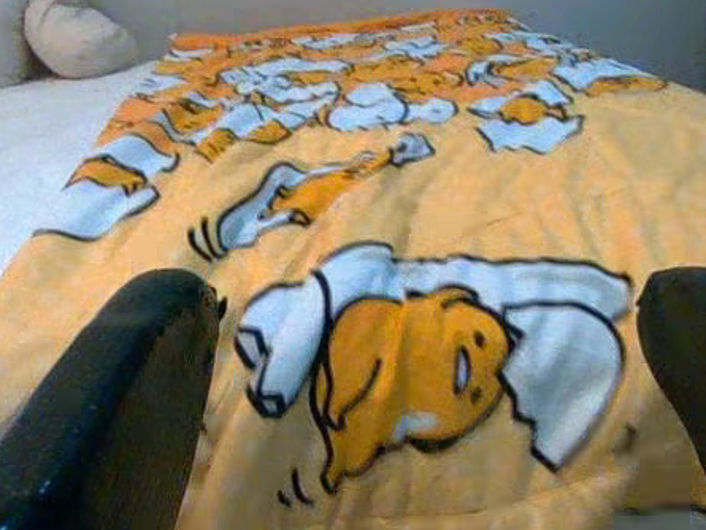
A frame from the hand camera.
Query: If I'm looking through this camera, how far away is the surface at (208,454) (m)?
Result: 0.434 metres, roughly.
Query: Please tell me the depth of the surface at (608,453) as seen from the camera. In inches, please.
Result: The depth is 16.6 inches.
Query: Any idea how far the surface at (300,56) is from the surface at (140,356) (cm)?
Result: Straight line: 123.5 centimetres.
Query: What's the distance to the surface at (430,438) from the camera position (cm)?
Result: Close to 42.1 centimetres.
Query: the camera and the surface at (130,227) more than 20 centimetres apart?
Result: yep
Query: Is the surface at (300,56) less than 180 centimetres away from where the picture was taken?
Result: yep
